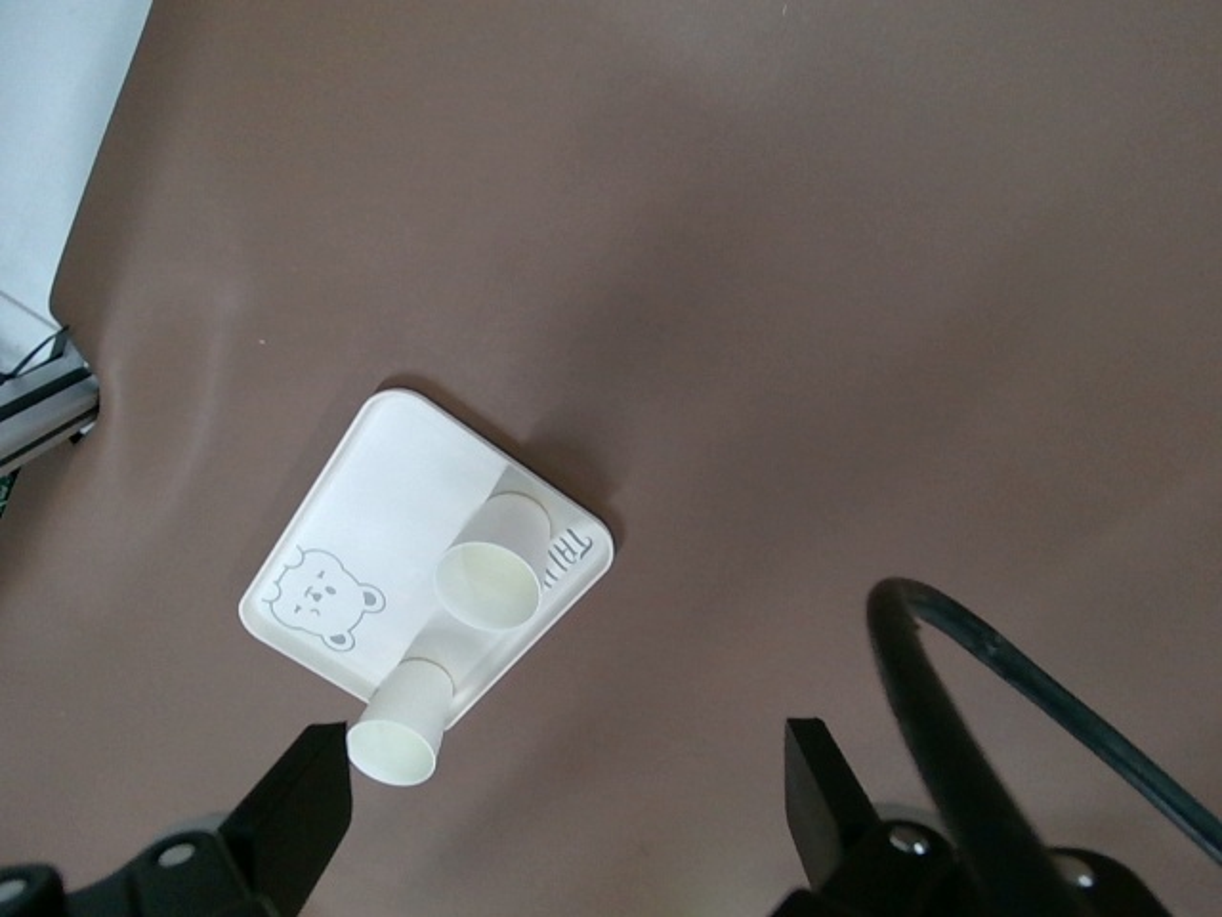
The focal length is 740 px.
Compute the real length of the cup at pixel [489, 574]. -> 10.1 cm.
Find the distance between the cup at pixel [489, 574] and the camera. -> 50.3 cm.
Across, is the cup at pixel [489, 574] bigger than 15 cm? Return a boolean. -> False
